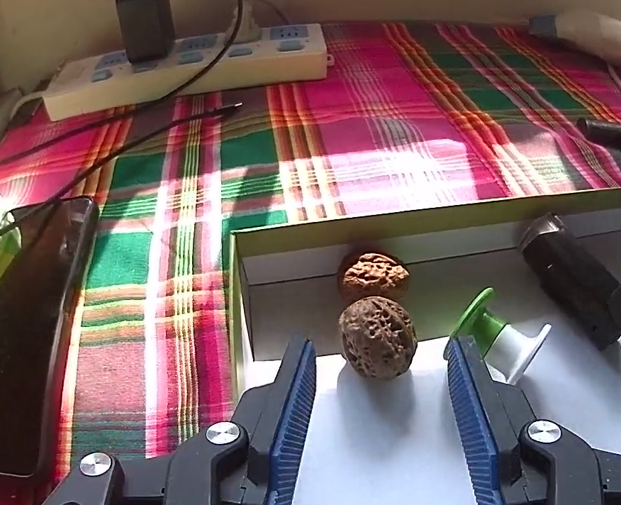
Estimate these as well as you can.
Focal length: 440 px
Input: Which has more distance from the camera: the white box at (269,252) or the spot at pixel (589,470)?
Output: the white box at (269,252)
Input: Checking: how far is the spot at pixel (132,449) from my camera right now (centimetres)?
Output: 15.3 centimetres
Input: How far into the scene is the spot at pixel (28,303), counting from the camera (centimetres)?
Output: 19.5 centimetres
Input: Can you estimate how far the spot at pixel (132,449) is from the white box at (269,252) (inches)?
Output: 4.0 inches
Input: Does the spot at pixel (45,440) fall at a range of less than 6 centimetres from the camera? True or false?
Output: false
